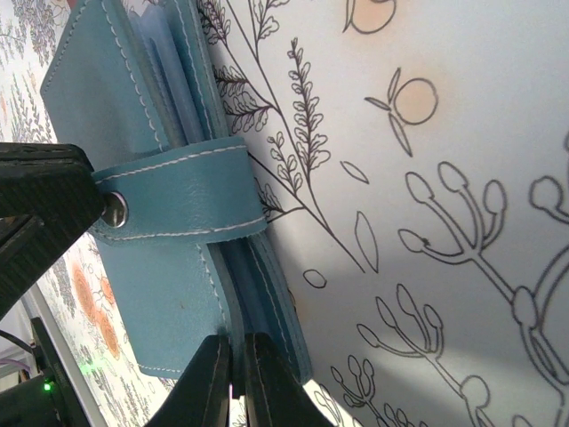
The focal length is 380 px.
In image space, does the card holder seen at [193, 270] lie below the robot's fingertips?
no

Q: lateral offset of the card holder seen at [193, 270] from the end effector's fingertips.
12 millimeters to the left

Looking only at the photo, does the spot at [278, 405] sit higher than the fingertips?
no

